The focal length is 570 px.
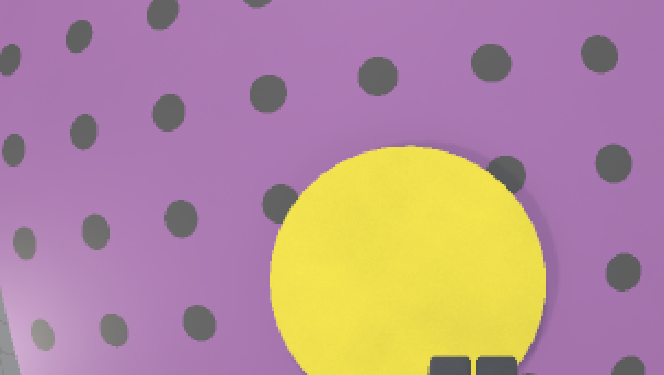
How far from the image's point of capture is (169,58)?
20.0cm

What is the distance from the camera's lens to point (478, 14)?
0.595 feet

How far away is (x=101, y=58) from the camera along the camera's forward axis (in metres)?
0.206

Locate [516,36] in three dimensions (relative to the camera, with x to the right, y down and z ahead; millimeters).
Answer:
(61, -52, 179)

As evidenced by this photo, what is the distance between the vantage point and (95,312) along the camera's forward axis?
0.209 metres

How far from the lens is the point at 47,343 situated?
214 mm

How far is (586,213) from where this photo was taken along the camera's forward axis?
177 millimetres

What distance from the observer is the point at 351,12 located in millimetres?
189

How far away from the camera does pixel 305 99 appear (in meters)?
0.192

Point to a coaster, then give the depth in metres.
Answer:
[404,275], 0.184 metres

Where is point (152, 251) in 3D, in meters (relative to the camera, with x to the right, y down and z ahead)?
(-0.067, 0.022, 0.203)
